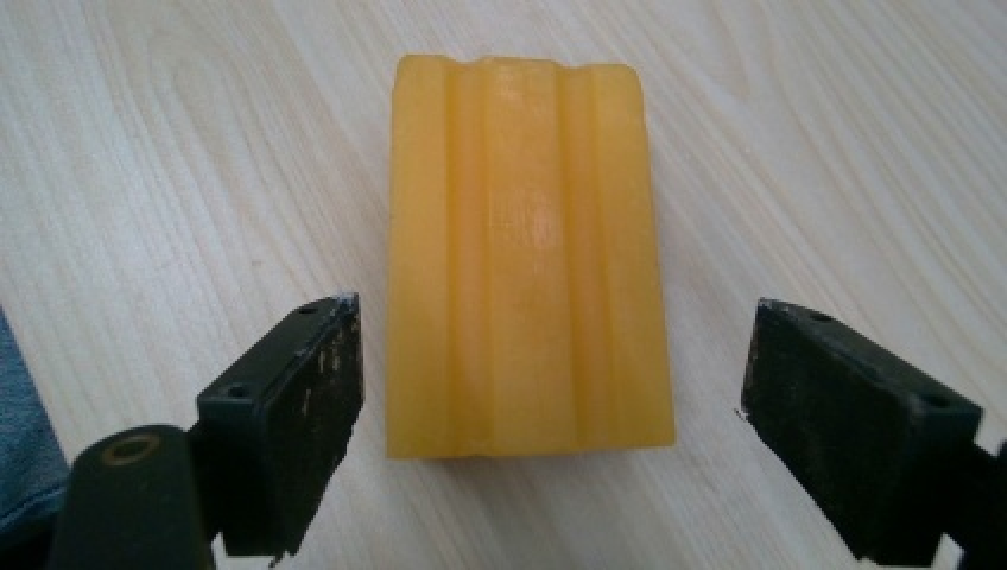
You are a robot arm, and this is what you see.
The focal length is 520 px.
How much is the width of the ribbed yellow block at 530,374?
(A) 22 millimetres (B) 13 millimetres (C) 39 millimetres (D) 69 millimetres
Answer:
D
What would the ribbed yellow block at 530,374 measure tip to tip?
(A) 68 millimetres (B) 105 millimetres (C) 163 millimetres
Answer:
B
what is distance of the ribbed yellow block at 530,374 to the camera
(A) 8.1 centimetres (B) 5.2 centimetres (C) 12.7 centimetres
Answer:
C
